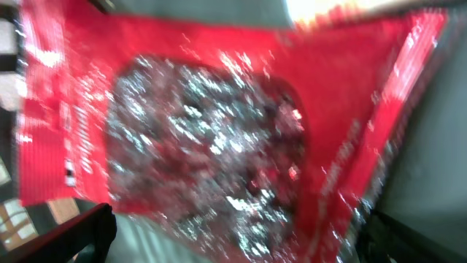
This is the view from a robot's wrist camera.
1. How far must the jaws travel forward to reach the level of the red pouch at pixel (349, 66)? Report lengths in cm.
0.7
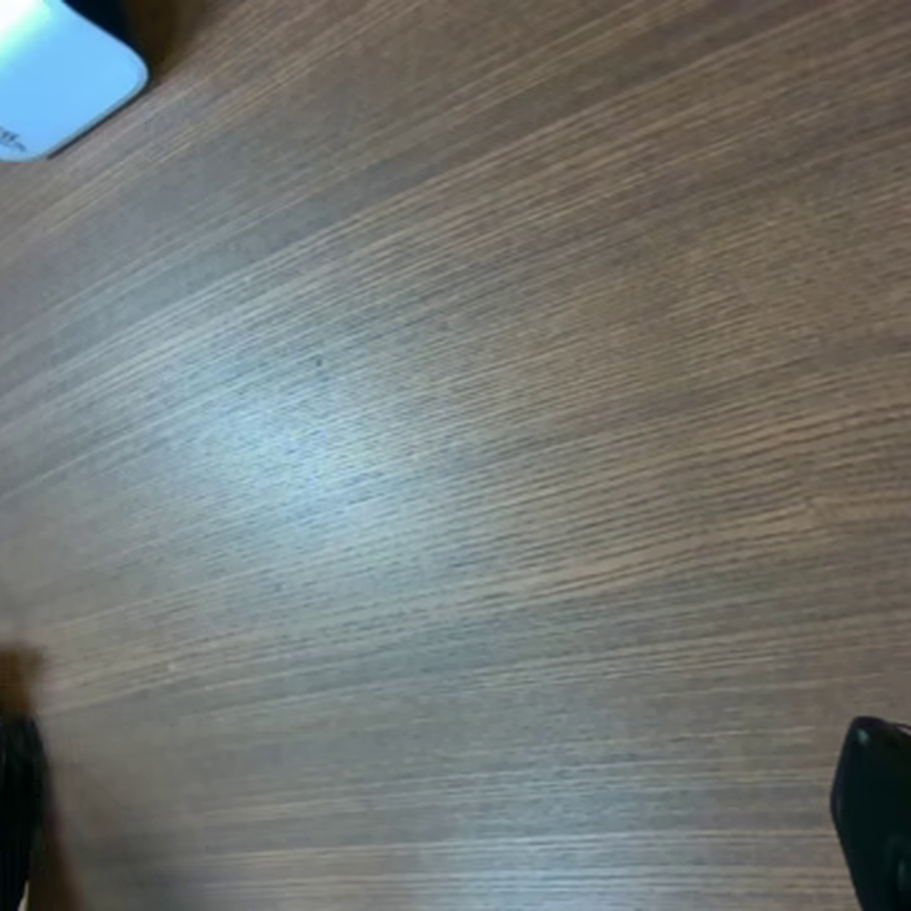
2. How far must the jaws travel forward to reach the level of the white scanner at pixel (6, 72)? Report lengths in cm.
25.5
